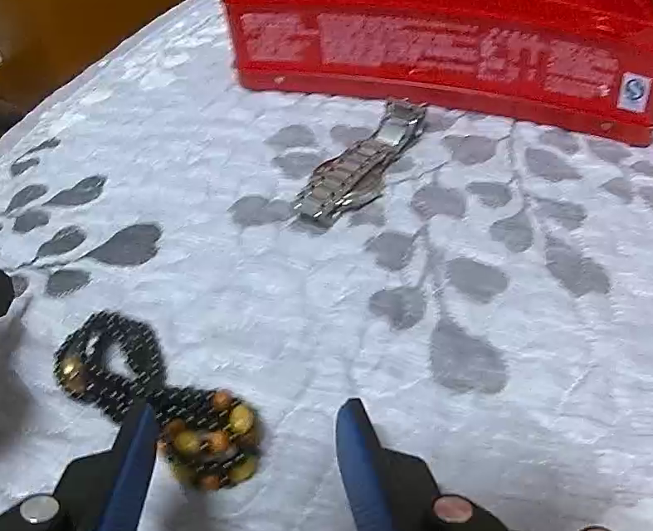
farther target (the spot at (71, 54), the spot at (579, 26)):
The spot at (71, 54).
nearer of the spot at (130, 432) and the spot at (494, 76):
The spot at (130, 432).
point-to-point distance the spot at (71, 54)–the spot at (579, 26):
1619 mm.
the spot at (650, 151) depth (from camera):
227 mm.
the spot at (207, 8) camera range:
415 mm.
camera depth of the spot at (158, 107):
283 mm.
